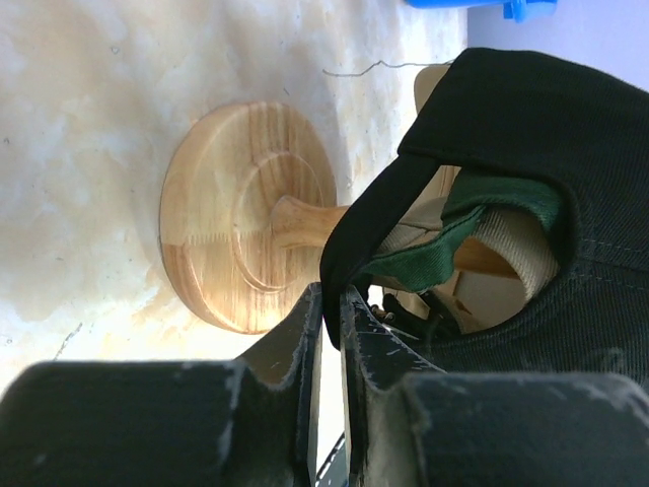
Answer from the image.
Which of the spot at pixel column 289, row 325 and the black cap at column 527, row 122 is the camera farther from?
The black cap at column 527, row 122.
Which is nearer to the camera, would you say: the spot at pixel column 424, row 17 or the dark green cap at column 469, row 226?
The dark green cap at column 469, row 226.
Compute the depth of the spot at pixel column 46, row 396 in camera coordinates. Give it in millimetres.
33 millimetres.
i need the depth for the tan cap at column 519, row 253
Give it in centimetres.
14.0 centimetres.
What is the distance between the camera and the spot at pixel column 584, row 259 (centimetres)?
12.7 centimetres.
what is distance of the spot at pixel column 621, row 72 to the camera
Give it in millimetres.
643 millimetres.
